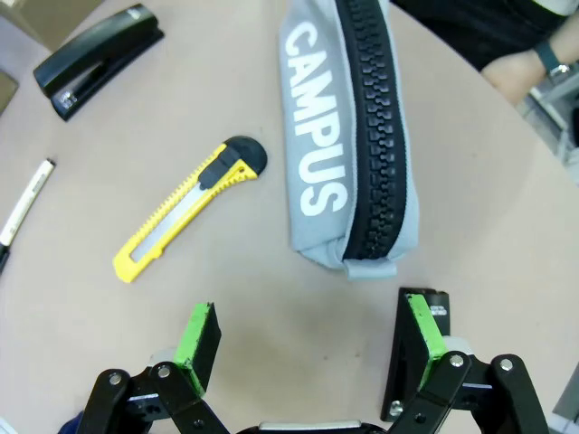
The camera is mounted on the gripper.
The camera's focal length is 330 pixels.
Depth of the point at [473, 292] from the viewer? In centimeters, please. 26.1 centimetres.
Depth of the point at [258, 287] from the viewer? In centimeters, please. 24.1 centimetres.
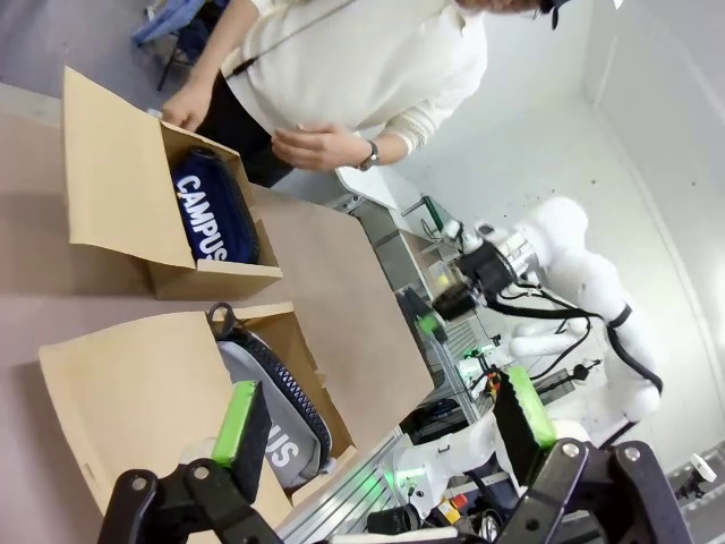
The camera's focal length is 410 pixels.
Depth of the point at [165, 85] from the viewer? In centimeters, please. 206.4 centimetres.
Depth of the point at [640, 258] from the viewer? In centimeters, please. 278.2 centimetres.
